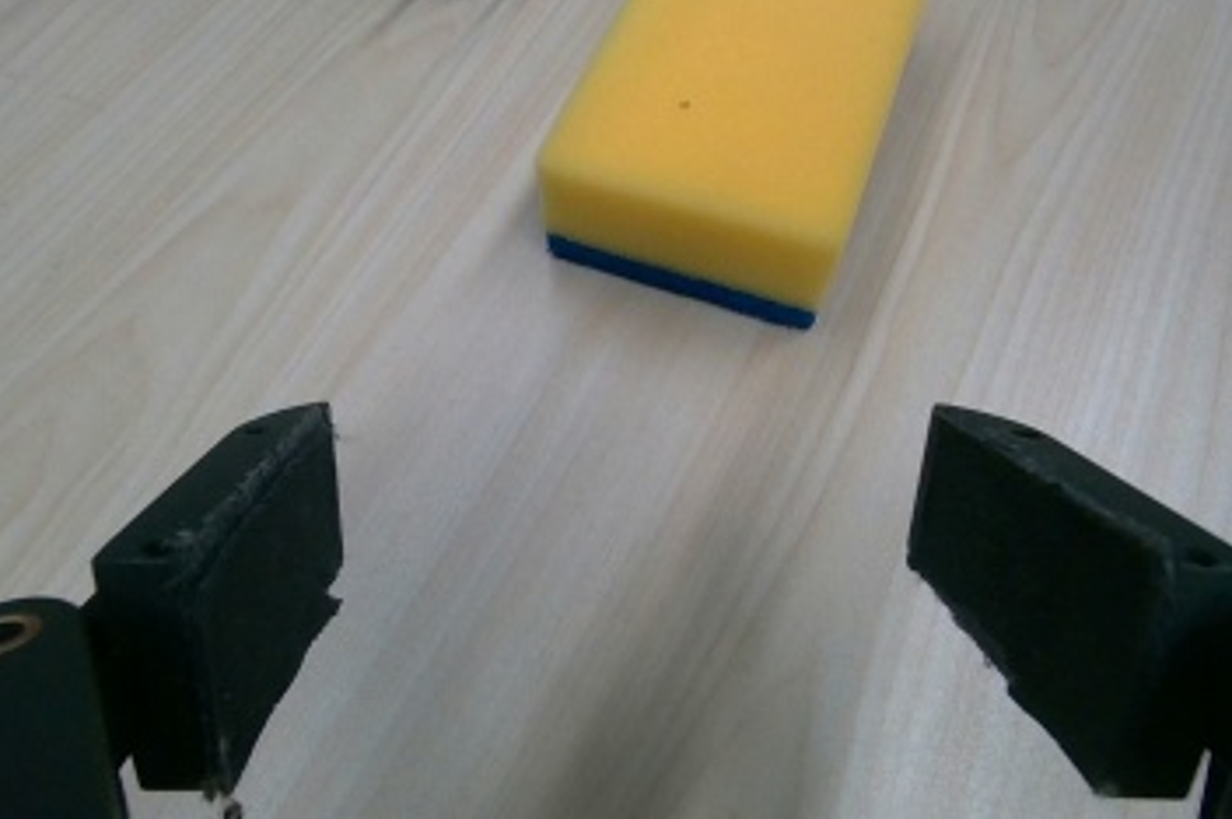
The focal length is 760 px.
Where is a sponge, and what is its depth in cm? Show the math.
Pixel: (740, 127)
Opposite edges: (591, 69), (870, 160)
Apparent size = sqrt((870 - 591)^2 + (160 - 69)^2) = 293 px
Real size: about 6.6 cm
Depth = focal length * real size / apparent size = 760 * 6.6 / 293 = 17.1 cm
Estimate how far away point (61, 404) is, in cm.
18.8
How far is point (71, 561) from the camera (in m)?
0.17
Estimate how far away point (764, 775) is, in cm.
14.0
